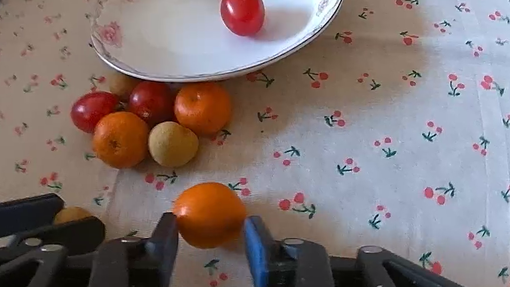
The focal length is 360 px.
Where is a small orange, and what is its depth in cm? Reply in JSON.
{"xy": [211, 215], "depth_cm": 13.7}
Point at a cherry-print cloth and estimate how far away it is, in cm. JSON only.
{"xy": [433, 131], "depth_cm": 18.5}
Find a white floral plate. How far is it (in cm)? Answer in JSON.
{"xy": [157, 25], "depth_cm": 27.0}
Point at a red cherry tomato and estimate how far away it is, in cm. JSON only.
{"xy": [241, 3], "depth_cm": 22.6}
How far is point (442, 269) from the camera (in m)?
0.15
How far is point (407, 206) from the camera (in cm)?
16.9
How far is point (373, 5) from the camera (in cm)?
24.3
